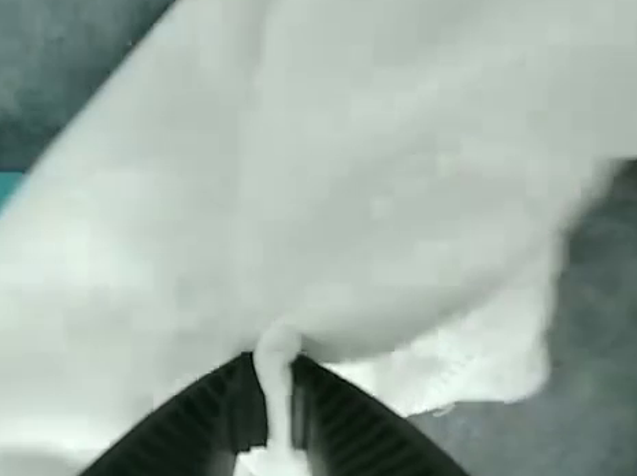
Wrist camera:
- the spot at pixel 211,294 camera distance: 0.15 m.
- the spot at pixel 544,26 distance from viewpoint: 0.14 m.
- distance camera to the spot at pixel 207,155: 0.14 m.
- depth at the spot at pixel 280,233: 0.15 m.
